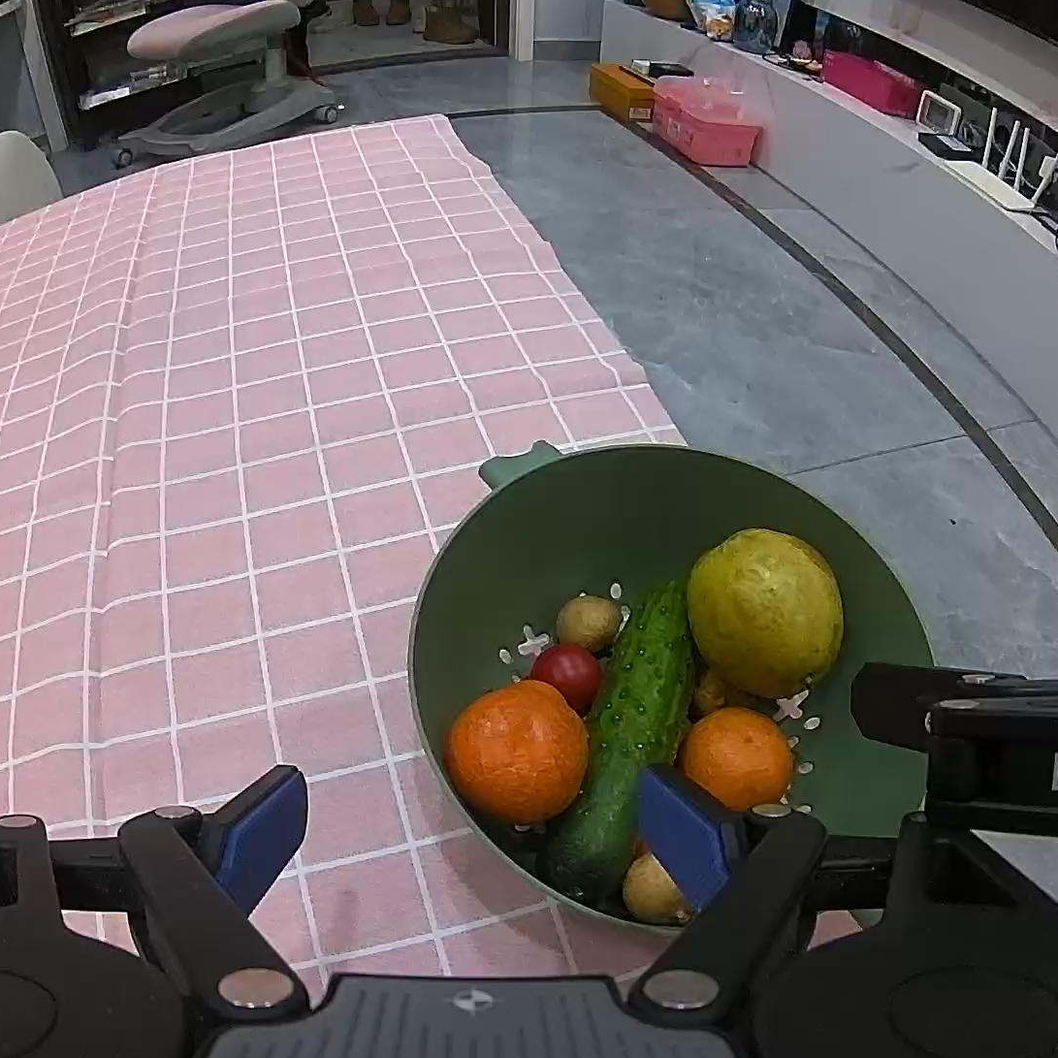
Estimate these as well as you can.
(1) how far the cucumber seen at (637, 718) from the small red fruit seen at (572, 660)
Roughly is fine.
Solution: It comes to 5 cm.
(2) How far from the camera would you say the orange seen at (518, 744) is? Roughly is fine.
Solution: Maybe 23 cm.
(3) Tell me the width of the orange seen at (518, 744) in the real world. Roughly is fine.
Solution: Close to 5 cm.
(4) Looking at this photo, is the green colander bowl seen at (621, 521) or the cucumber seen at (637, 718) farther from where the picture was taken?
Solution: the green colander bowl
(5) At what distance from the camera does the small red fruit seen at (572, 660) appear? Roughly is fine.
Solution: Looks like 30 cm.
